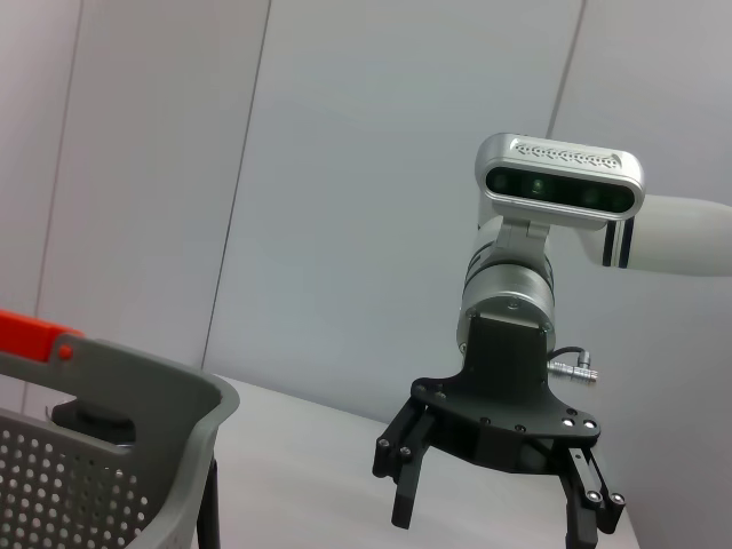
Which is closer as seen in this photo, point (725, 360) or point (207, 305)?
point (725, 360)

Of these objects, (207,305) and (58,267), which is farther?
(207,305)

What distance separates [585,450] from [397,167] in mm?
591

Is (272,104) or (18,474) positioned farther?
(272,104)

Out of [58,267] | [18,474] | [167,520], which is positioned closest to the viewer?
[167,520]

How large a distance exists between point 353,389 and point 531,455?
60.0 cm

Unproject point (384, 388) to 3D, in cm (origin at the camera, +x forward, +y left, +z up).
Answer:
(92.5, -3.6, -14.5)

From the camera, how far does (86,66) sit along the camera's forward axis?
57.7 centimetres

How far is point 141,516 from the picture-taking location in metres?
0.417

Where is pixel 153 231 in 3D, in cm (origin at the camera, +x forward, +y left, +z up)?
(75.3, 22.0, 5.1)

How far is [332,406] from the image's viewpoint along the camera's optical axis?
0.943 meters

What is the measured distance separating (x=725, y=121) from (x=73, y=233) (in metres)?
0.701

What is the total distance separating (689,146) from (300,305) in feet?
1.679

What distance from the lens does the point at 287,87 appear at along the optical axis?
89.7 centimetres

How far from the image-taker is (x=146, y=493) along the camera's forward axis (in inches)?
16.36

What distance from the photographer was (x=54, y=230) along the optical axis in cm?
59.2

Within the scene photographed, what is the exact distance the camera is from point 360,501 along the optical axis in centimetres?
69.1

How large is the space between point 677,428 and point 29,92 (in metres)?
0.763

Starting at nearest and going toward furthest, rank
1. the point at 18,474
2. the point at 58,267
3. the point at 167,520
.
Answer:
the point at 167,520 → the point at 18,474 → the point at 58,267

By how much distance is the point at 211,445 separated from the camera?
34.5 cm

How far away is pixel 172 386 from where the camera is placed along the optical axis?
40.5 cm

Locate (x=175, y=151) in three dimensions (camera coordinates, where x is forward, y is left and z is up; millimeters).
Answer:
(754, 196, 137)

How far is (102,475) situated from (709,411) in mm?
691
